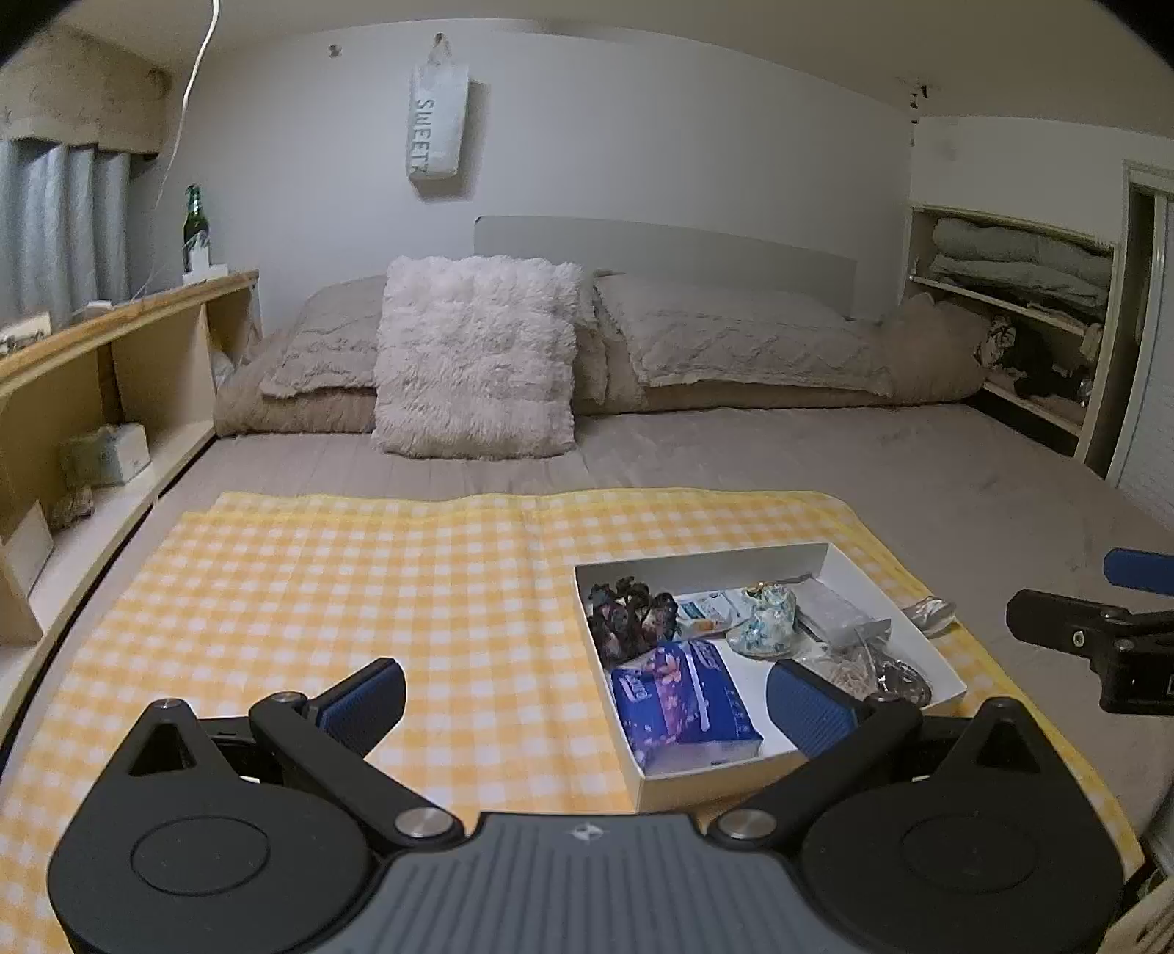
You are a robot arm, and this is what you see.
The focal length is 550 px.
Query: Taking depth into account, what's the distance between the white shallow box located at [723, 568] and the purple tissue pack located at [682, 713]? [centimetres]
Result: Looks like 25.2 cm.
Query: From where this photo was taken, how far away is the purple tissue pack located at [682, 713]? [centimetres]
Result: 37.6 cm.
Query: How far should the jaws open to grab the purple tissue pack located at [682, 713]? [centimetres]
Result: I'd say 9.1 cm.
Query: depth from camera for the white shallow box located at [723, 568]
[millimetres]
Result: It's about 595 mm away.
